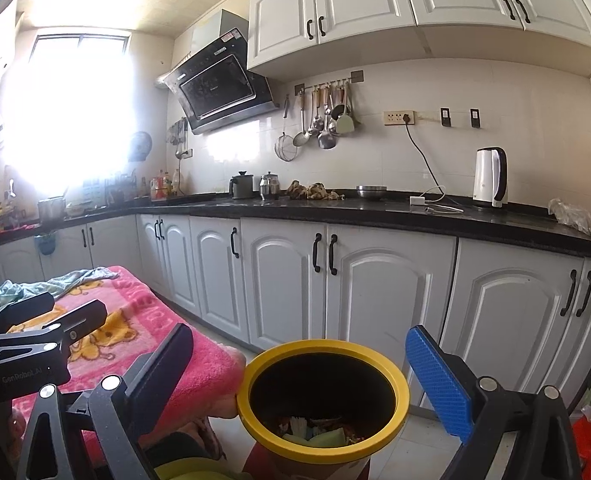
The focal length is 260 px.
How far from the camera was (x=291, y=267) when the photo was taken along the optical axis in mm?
920

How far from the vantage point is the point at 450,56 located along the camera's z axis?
84.7cm

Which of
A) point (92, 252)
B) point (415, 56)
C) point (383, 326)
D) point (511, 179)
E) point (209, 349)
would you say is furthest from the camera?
point (92, 252)

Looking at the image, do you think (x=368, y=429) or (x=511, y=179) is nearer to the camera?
(x=368, y=429)

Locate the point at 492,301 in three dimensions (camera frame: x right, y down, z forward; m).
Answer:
(0.515, 0.153, 0.530)

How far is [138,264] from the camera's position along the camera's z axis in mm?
1784

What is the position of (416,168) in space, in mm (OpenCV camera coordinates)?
(558, -337, 1099)

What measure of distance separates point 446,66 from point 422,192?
2.169 feet

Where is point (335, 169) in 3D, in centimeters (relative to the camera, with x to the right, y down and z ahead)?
(21.2, -37.7, 135.4)

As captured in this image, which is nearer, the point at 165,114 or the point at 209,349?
the point at 209,349

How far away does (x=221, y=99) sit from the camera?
158.5 centimetres

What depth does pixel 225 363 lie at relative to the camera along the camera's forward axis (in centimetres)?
35.2

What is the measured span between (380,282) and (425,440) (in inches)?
23.16

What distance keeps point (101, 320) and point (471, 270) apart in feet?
2.358

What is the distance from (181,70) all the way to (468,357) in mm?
2241

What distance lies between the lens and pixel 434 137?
1.017 metres

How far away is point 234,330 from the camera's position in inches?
47.80

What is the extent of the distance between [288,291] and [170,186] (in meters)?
1.736

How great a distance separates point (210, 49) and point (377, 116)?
1.102 metres

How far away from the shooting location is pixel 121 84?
1.849m

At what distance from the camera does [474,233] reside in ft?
1.744

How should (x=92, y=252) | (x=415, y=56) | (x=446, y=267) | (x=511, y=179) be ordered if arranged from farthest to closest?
1. (x=92, y=252)
2. (x=415, y=56)
3. (x=511, y=179)
4. (x=446, y=267)

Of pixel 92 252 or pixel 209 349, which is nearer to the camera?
pixel 209 349
